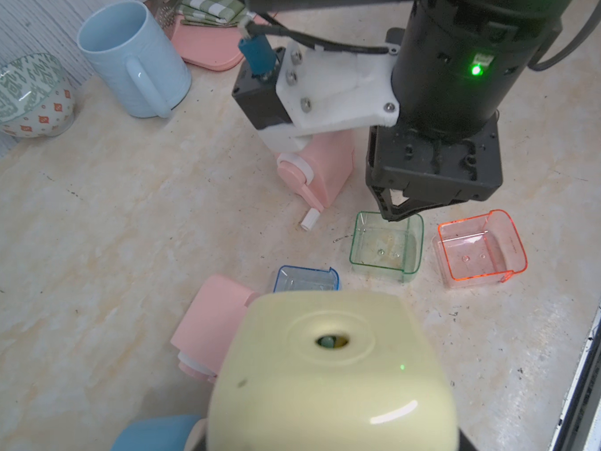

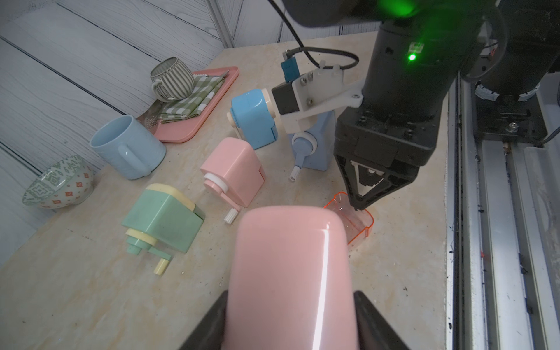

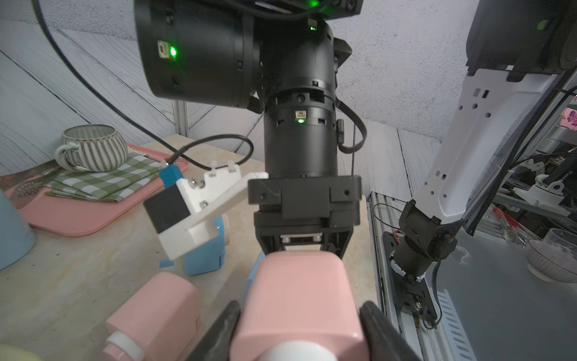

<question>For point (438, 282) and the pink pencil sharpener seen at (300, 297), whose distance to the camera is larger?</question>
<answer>point (438, 282)</answer>
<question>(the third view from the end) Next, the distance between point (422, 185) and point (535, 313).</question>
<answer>approximately 0.176 m</answer>
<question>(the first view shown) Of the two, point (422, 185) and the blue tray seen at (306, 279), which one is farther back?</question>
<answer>the blue tray seen at (306, 279)</answer>
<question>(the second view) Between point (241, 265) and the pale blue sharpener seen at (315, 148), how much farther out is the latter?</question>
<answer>approximately 0.181 m</answer>
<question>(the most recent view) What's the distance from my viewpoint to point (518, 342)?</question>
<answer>approximately 0.344 m</answer>
